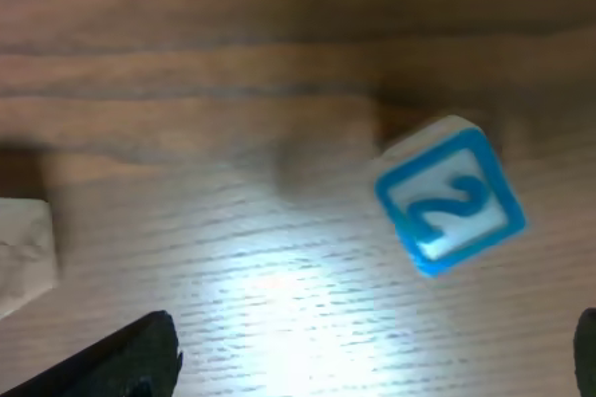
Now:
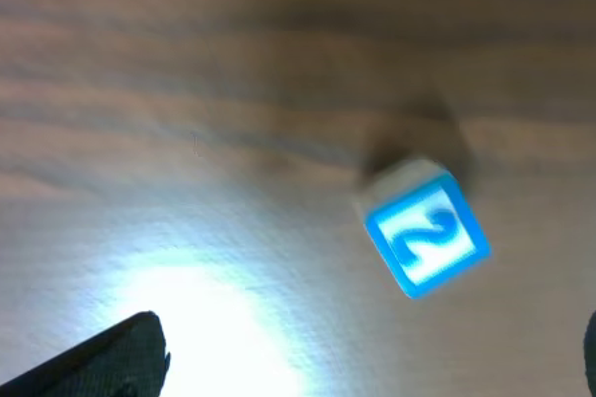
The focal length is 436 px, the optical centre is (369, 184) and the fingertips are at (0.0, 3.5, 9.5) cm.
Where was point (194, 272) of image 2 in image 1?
[258, 244]
